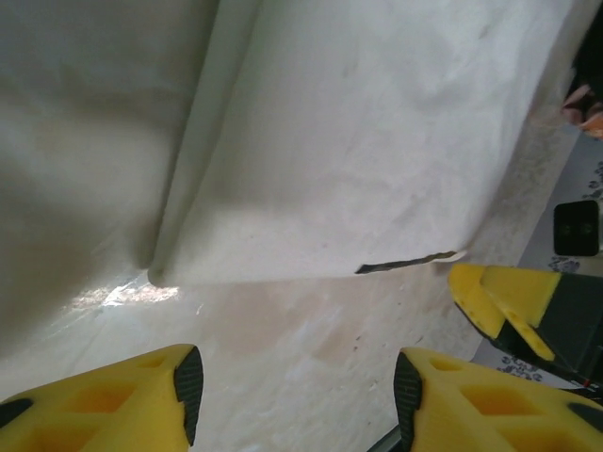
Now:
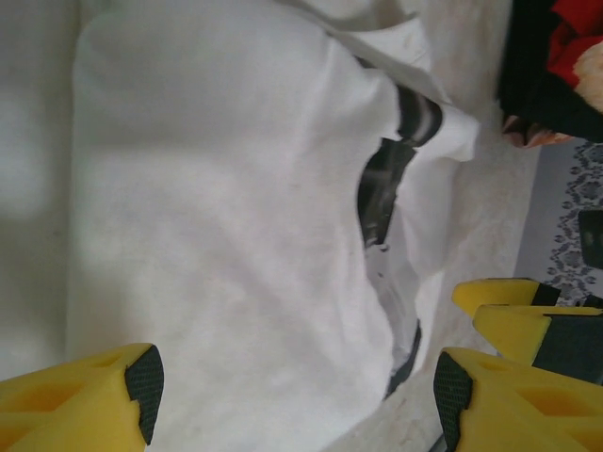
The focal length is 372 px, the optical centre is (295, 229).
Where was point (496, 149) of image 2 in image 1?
[553, 120]
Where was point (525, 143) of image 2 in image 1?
[583, 121]
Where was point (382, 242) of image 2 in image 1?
moved
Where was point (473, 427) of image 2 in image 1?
on the gripper
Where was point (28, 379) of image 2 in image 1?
on the gripper
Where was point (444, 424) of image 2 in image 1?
on the gripper
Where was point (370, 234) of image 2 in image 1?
moved
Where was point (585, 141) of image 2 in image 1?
out of view
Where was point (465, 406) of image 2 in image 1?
on the gripper
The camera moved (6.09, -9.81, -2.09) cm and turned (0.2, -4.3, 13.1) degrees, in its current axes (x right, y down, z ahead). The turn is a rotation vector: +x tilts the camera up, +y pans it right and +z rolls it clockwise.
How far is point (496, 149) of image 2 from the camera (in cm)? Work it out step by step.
Same point in image 1: (553, 120)
Lens distortion: small
Without the rotation = (553, 120) rotated by (-0.2, 4.3, -13.1) degrees = (562, 54)
Parallax in y = 54 - 149 = -95 px
Pixels from centre = 54 - 229 = -175 px
Depth = (focal length * move down - pixels from centre * move ahead) / parallax = (372 * (-9.81) - (-175) * (-2.09)) / (-95) = (-3649.32 - 365.75) / (-95) = -4015.07 / (-95) = 42.3 cm
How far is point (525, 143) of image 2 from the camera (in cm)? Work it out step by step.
Same point in image 1: (583, 121)
Lens distortion: small
Without the rotation = (583, 121) rotated by (-0.2, 4.3, -13.1) degrees = (595, 46)
Parallax in y = 46 - 143 = -97 px
Pixels from centre = 46 - 229 = -183 px
Depth = (focal length * move down - pixels from centre * move ahead) / parallax = (372 * (-9.81) - (-183) * (-2.09)) / (-97) = (-3649.32 - 382.47) / (-97) = -4031.79 / (-97) = 41.6 cm
